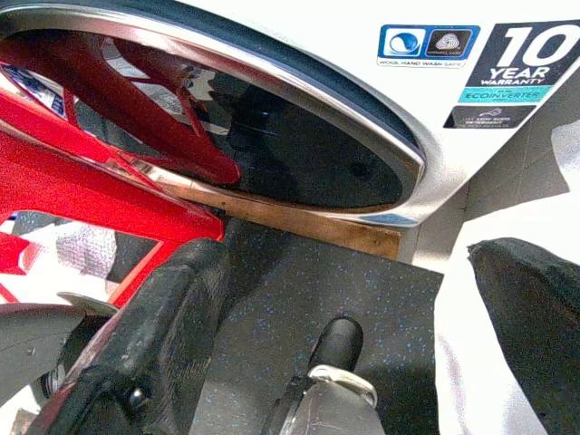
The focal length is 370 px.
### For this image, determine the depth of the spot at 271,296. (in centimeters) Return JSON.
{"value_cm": 64.5}

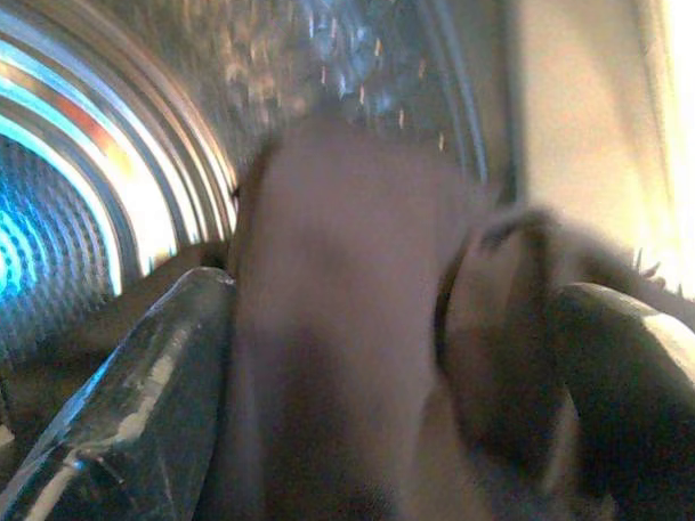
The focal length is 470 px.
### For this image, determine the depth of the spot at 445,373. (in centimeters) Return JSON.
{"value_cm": 10.7}

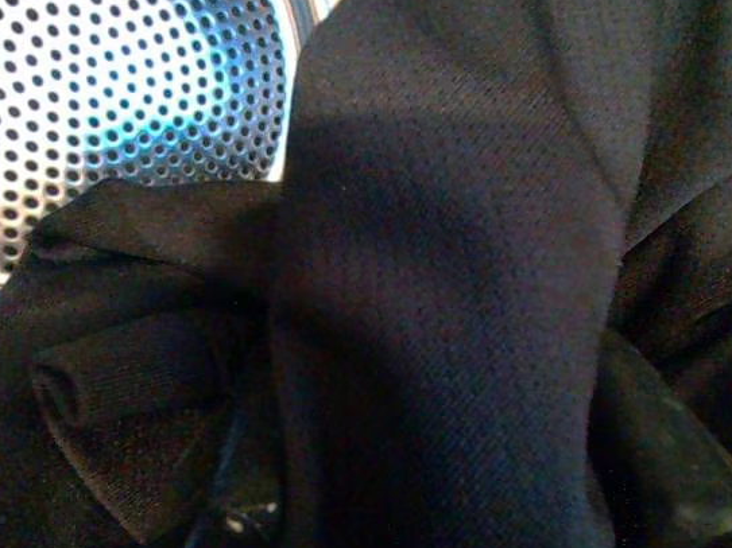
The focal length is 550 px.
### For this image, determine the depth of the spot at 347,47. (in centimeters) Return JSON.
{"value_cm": 6.7}

